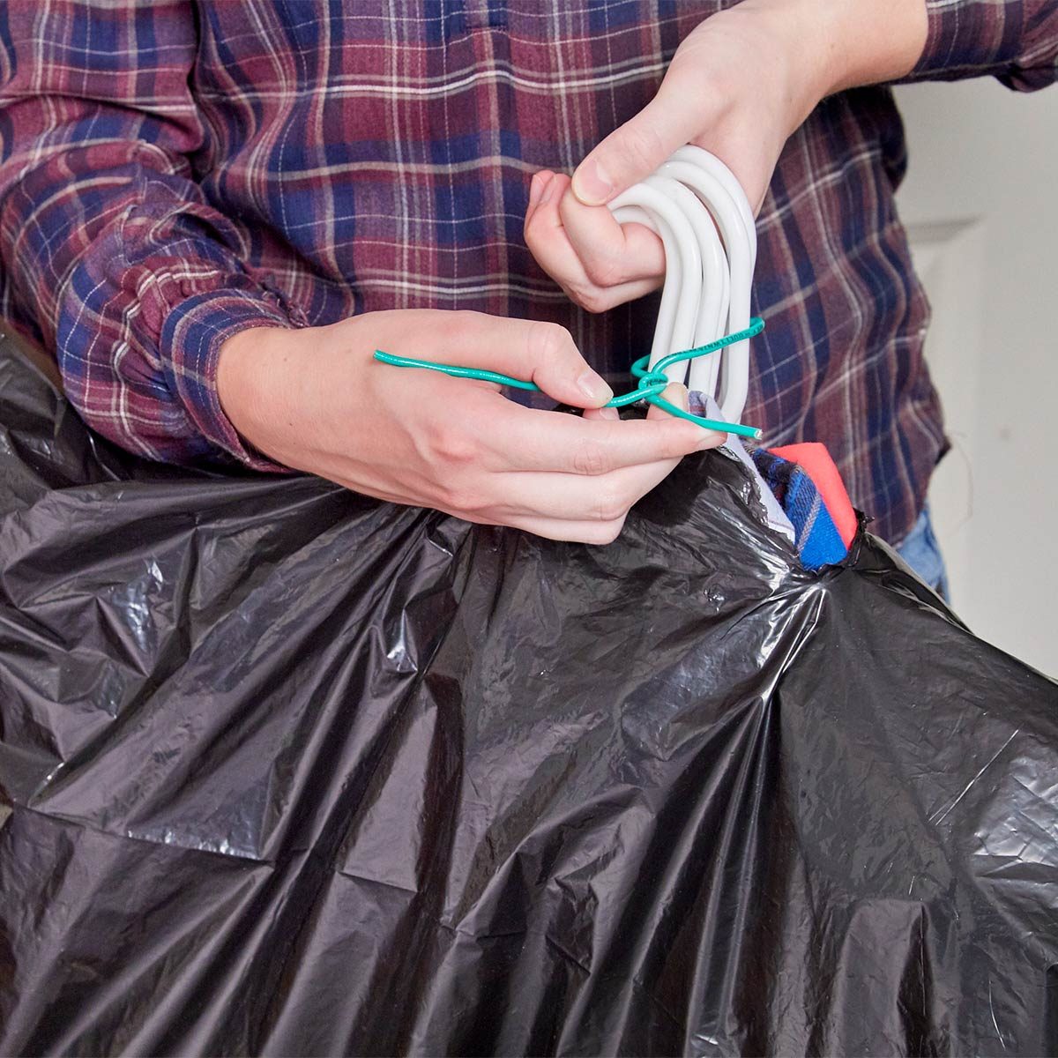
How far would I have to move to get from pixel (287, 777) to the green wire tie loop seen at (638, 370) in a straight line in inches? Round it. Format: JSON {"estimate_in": 7}
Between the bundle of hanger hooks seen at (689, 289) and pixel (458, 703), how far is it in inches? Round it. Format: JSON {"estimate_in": 6}
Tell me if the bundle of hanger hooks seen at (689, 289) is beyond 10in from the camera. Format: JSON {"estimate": true}
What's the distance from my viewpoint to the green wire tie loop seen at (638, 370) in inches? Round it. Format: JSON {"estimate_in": 22}
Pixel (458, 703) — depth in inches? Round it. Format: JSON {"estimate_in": 22}
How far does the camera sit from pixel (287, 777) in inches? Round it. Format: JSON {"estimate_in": 22}
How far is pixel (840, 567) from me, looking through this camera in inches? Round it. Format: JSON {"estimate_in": 21}
